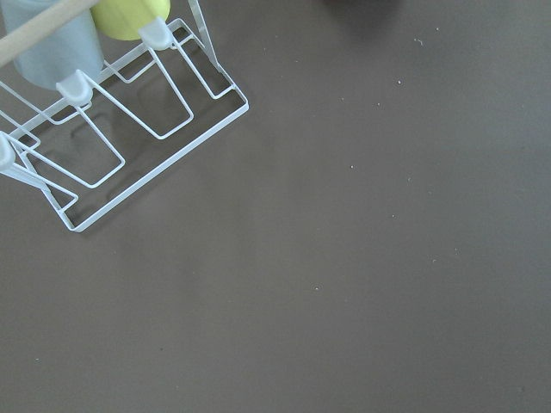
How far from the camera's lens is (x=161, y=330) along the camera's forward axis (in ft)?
1.303

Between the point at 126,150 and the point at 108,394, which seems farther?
the point at 126,150

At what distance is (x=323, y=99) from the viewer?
17.26 inches

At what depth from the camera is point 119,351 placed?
0.394 m

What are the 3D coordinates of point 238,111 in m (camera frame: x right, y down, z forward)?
(-0.040, -0.105, 0.430)

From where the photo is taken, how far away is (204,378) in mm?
388

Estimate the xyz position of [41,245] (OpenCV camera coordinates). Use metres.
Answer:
(-0.243, 0.038, 0.414)

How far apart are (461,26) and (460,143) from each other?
14.0 cm

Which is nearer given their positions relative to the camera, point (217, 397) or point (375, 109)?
point (217, 397)

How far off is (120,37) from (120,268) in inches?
8.76

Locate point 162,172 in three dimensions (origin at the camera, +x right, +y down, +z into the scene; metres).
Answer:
(-0.121, -0.039, 0.427)

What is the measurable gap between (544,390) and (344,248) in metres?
0.232

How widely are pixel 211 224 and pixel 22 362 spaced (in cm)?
22.9

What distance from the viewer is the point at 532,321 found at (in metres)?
0.392

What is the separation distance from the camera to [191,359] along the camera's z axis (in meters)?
0.392

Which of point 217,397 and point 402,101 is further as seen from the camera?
point 402,101

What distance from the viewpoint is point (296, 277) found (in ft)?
1.327

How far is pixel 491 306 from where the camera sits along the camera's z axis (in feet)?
1.298

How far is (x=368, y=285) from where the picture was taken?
1.318ft

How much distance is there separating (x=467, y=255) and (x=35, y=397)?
450mm

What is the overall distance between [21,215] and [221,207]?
21.2cm
